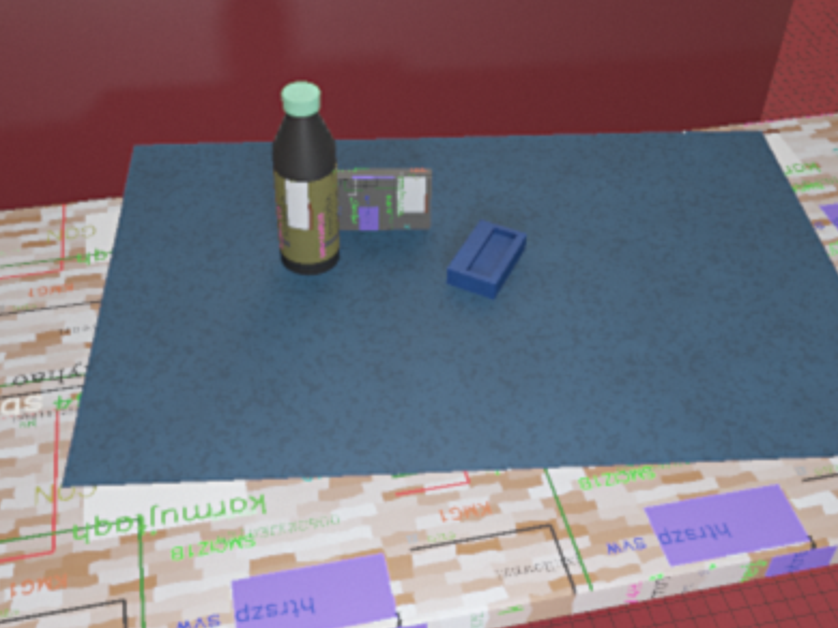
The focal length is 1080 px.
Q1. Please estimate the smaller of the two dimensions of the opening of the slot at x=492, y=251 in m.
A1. 0.024 m

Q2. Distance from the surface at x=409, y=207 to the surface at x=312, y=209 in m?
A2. 0.118 m

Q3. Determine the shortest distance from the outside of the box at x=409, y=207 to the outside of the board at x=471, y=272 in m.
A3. 0.045 m

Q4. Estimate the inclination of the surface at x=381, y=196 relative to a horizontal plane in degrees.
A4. 90°

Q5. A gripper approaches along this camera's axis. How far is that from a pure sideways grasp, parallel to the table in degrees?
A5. 44°

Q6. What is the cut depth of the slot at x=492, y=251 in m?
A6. 0.007 m

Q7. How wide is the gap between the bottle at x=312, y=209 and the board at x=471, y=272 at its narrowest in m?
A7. 0.103 m

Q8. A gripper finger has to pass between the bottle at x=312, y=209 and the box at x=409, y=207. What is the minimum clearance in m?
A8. 0.015 m

